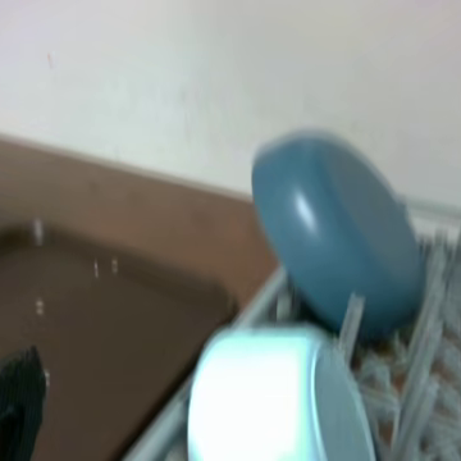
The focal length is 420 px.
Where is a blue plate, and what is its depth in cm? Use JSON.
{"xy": [332, 213], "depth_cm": 30.2}
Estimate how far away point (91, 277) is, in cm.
43.3
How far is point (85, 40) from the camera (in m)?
0.68
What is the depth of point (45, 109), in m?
0.77
